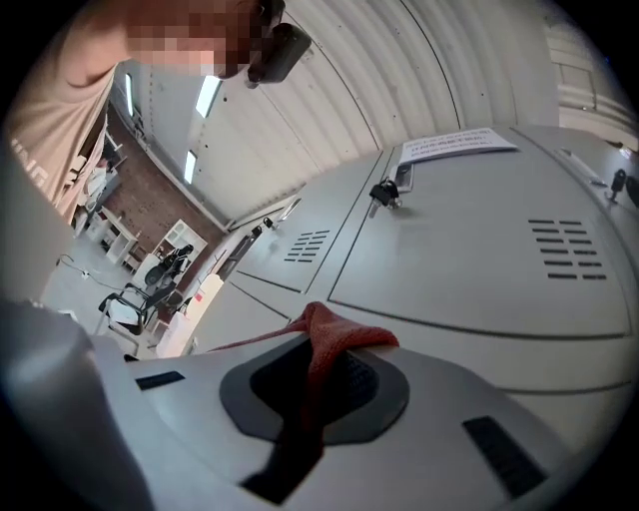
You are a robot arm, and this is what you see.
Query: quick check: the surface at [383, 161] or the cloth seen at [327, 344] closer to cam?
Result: The cloth seen at [327, 344].
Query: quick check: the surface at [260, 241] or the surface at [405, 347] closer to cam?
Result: The surface at [405, 347].
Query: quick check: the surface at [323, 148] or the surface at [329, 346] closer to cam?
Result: The surface at [329, 346].
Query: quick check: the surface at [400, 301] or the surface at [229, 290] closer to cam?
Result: The surface at [400, 301].
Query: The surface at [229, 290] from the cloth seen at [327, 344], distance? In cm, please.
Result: 29.0 cm.
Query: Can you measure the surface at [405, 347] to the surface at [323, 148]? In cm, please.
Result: 178.5 cm.
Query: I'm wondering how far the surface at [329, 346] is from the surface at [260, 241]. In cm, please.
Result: 35.5 cm.
